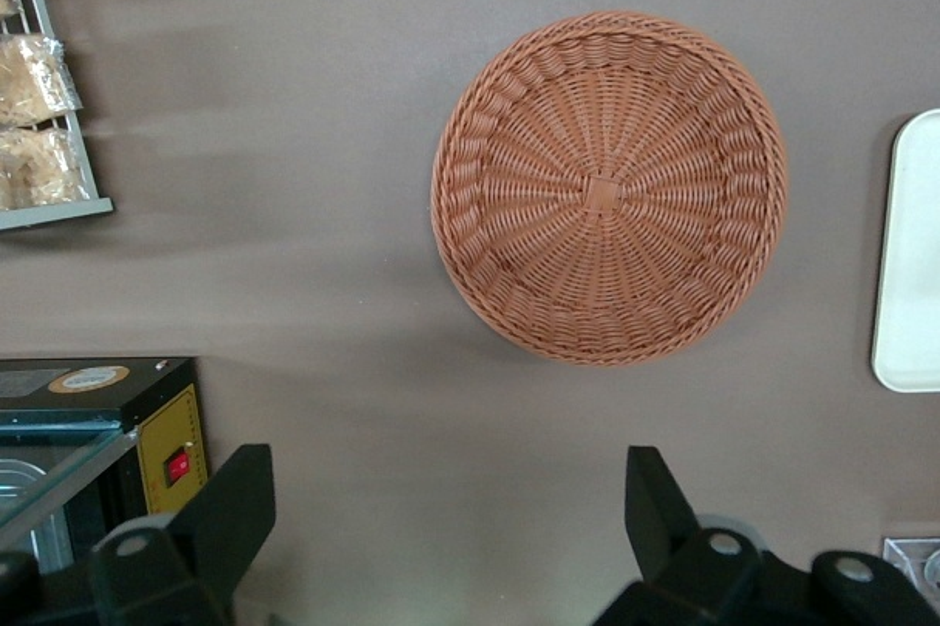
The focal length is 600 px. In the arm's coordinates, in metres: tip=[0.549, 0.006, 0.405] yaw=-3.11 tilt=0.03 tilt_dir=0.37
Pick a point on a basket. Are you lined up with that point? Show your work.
Basket: pixel (608, 186)
Where the gripper would land: (497, 244)
Offset right in the picture: about 0.101 m
Offset up in the picture: about 0.051 m
Picture right, in the arm's axes = (cos(yaw), sin(yaw)) = (cos(-3.11), sin(-3.11)) = (-1.000, -0.032)
Picture up, in the arm's axes = (-sin(yaw), cos(yaw)) = (0.032, -1.000)
Move = offset right * picture right + offset up * picture up = 0.101 * (-1.000, -0.032) + 0.051 * (0.032, -1.000) = (-0.099, -0.054) m
New position = tip + move = (0.549, 0.006) + (-0.099, -0.054) = (0.450, -0.048) m
Distance to move = sqrt((-0.099)^2 + (-0.054)^2) = 0.113 m
Lined up (within 0.02 m)? 0.113 >= 0.02, so no
